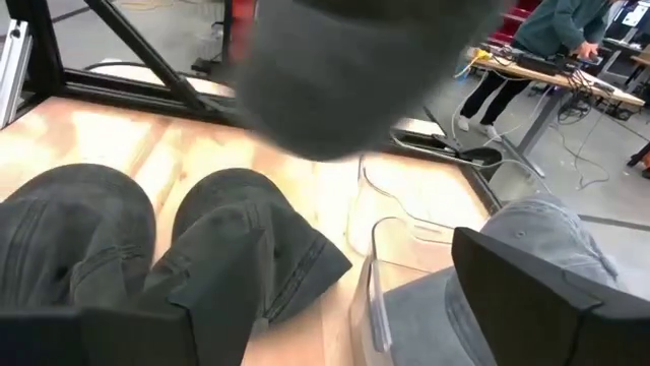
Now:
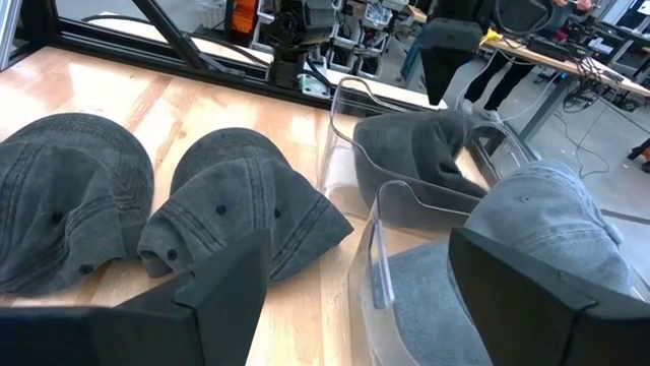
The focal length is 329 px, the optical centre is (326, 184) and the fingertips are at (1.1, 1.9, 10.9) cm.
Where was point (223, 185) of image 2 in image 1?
[223, 230]
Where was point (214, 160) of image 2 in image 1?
[214, 203]
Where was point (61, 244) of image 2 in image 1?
[66, 299]
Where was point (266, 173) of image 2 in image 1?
[264, 215]
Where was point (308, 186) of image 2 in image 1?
[305, 225]
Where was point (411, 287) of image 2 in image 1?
[410, 324]
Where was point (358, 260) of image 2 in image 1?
[357, 298]
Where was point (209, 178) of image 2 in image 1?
[209, 224]
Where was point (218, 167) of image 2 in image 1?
[218, 212]
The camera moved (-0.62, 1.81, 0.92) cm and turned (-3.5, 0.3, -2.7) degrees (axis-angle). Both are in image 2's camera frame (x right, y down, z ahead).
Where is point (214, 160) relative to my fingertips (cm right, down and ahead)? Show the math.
Same point in image 1: (214, 203)
Lens distortion: small
Without the rotation = (214, 203) rotated by (3.5, -0.3, 2.7) degrees = (212, 178)
Disparity in y = 178 - 160 = 18 px
Pixels from centre = 178 - 184 = -6 px
Depth = (focal length * move down - pixels from centre * move ahead) / disparity = (329 * 1.81 - (-6) * 0.92) / 18 = (595.49 - (-5.52)) / 18 = 601.01 / 18 = 33.4 cm
Right of the camera = (x - centre x) * depth / focal length = (214 - 326) * 33.4 / 329 = -11.4 cm
Down from the camera = (y - centre y) * depth / focal length = (160 - 184) * 33.4 / 329 = -2.4 cm
From the fingertips = (right, down, depth) - fingertips = (-11.4, -2.4, 33.4) - (1.1, 1.9, 10.9) = (-12.5, -4.3, 22.5) cm
Between the fingers? no
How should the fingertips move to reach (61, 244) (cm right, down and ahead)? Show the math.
Same point in image 1: (66, 299)
Lens distortion: small
Without the rotation = (66, 299) rotated by (3.5, -0.3, 2.7) degrees = (63, 265)
Disparity in y = 265 - 244 = 21 px
Pixels from centre = 265 - 184 = 81 px
Depth = (focal length * move down - pixels from centre * move ahead) / disparity = (329 * 1.81 - 81 * 0.92) / 21 = (595.49 - 74.52) / 21 = 520.97 / 21 = 24.8 cm
Right of the camera: about -20.2 cm
Down from the camera: about 4.5 cm
From the fingertips = (right, down, depth) - fingertips = (-20.2, 4.5, 24.8) - (1.1, 1.9, 10.9) = (-21.3, 2.6, 13.9) cm
Between the fingers? no
